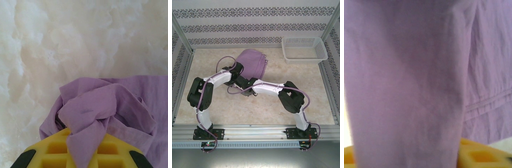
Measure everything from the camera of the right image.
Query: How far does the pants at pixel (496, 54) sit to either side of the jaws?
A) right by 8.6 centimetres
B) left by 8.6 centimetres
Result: A
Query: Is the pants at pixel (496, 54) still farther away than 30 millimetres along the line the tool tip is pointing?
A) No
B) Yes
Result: B
